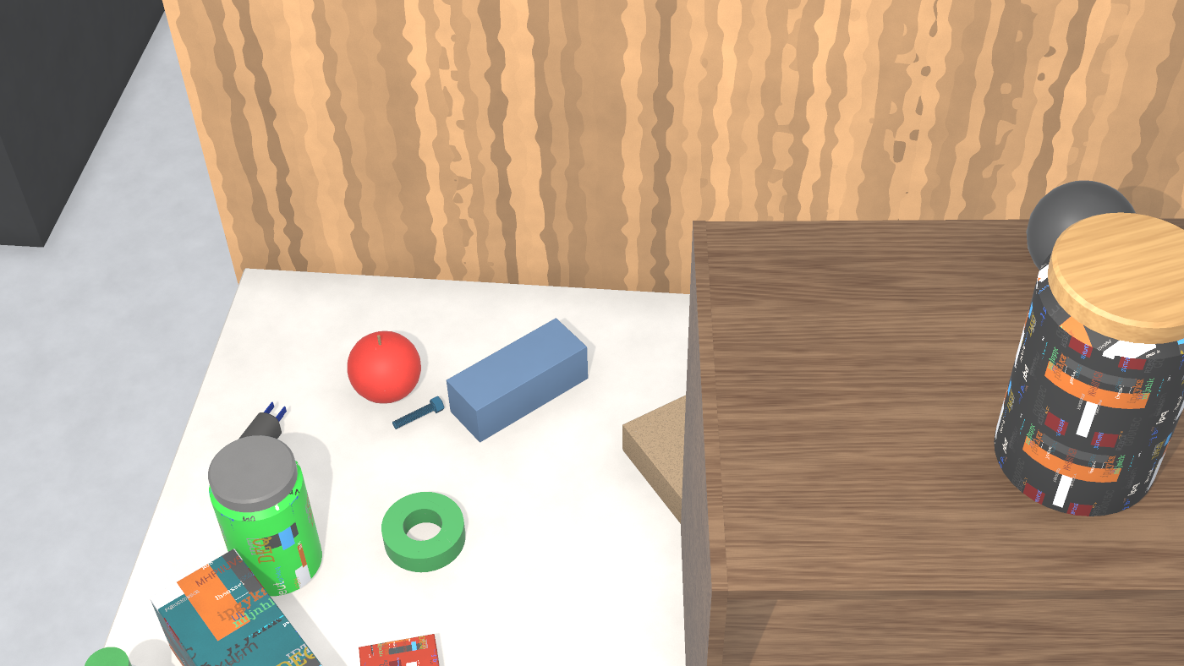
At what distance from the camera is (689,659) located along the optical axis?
3.540ft

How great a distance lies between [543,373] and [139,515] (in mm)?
973

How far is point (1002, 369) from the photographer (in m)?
0.899

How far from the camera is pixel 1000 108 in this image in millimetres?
1235

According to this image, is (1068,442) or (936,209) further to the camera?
(936,209)

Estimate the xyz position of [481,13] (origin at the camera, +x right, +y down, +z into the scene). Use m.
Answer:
(-0.089, -0.259, 1.219)

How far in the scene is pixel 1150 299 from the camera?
72.4cm

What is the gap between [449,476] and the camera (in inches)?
50.53

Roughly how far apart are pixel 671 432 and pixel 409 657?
291mm

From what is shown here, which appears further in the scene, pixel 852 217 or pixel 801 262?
pixel 852 217

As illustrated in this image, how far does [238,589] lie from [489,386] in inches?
11.24

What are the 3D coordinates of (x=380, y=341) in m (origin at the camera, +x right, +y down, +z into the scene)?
(-0.184, 0.008, 1.305)

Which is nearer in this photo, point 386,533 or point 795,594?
point 795,594

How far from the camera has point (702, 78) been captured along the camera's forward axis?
124.4 cm

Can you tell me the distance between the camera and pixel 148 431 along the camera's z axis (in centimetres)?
216.3

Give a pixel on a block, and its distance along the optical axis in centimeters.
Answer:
(518, 379), 130.0 centimeters

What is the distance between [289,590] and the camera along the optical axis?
119.6 cm

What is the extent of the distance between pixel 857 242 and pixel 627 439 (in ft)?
1.191
